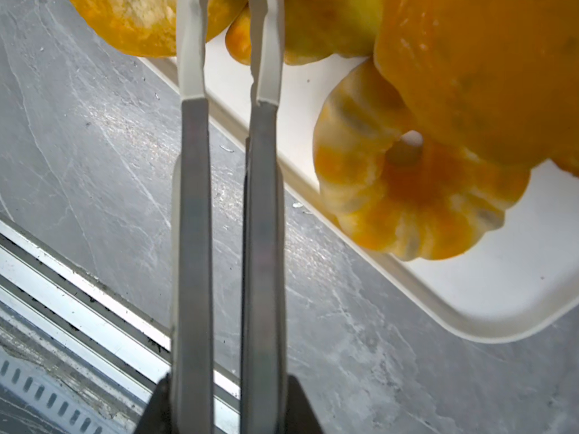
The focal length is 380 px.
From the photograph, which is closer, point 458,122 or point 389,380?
point 458,122

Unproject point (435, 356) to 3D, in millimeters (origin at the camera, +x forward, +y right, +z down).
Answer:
(256, 84, 77)

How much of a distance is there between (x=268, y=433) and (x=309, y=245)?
16.0 cm

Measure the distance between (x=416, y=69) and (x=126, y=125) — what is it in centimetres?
16.5

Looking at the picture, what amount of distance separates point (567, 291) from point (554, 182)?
0.183 ft

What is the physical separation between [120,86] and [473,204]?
0.19 metres

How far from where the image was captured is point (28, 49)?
0.20 meters

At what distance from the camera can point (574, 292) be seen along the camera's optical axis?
0.23 meters

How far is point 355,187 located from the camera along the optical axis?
17.0 centimetres

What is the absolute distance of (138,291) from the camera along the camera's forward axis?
25.2 centimetres

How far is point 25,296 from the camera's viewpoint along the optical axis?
259 mm

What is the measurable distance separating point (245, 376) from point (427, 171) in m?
0.14

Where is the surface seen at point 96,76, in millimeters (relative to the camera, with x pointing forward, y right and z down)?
(202, -114, -78)

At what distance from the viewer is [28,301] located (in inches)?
10.23

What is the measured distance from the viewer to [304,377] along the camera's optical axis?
0.874ft

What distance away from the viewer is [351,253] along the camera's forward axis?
0.23 m

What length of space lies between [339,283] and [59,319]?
204mm

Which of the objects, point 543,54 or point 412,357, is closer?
point 543,54

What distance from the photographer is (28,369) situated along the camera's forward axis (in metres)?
0.27

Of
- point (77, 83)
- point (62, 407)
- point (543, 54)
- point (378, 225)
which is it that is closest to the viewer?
point (543, 54)

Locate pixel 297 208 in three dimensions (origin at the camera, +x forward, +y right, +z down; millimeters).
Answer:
(227, 3, -6)

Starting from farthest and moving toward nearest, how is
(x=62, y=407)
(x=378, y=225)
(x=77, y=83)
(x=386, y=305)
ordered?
(x=62, y=407)
(x=386, y=305)
(x=77, y=83)
(x=378, y=225)

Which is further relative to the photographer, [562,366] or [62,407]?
[62,407]
